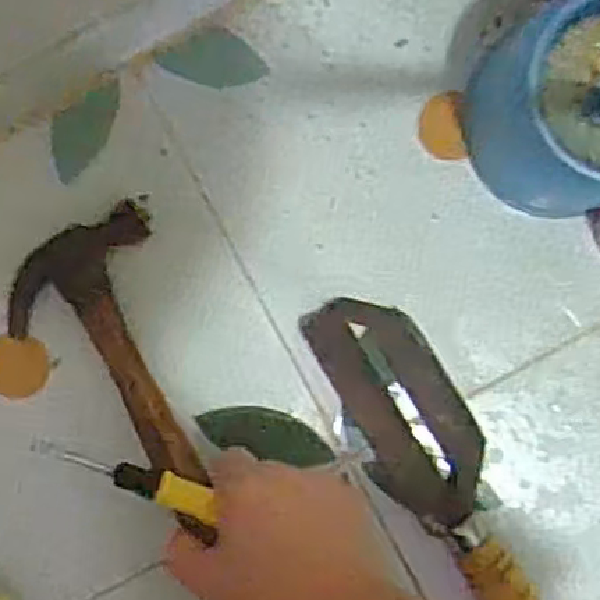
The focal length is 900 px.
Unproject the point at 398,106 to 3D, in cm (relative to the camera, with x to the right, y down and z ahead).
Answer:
(5.8, -11.4, 54.8)

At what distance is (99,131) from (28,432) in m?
0.186

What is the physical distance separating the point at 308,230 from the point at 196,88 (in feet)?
0.349

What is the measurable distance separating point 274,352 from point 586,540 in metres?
0.228

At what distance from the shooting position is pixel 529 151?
0.529m

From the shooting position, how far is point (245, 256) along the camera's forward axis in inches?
21.78

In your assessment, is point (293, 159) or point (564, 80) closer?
point (564, 80)

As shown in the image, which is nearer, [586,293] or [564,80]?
[564,80]

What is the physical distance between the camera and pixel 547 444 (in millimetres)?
567

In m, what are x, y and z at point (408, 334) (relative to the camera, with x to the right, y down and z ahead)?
(0.066, 0.021, 0.554)

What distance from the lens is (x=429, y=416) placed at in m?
0.555

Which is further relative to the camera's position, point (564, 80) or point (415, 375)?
point (415, 375)

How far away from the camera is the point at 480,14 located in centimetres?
55.2

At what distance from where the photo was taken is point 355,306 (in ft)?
1.822

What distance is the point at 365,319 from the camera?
0.556 metres

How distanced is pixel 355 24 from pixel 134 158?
0.498ft

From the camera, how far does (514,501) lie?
56.1 centimetres

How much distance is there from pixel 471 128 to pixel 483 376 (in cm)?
14.9

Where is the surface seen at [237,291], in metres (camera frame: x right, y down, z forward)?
(-0.038, -0.005, 0.554)

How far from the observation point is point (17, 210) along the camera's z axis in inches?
21.10

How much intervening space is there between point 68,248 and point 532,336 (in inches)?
11.18
